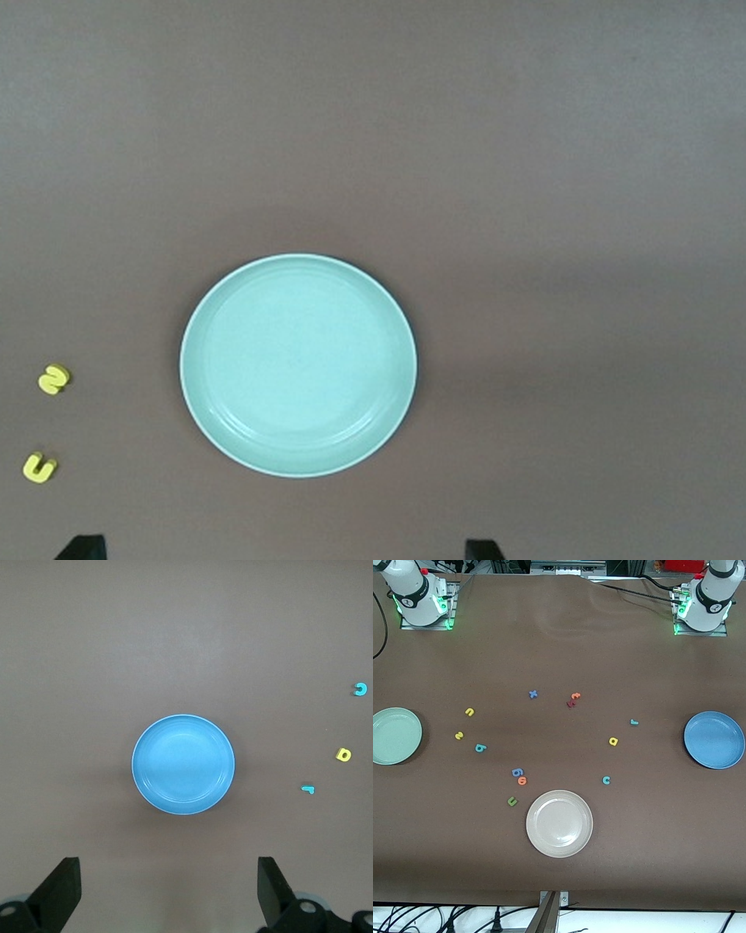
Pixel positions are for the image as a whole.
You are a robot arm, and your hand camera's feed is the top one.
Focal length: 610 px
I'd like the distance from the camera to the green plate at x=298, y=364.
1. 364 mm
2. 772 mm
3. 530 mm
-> 3
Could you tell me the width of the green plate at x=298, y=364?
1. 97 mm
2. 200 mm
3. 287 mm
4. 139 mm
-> 2
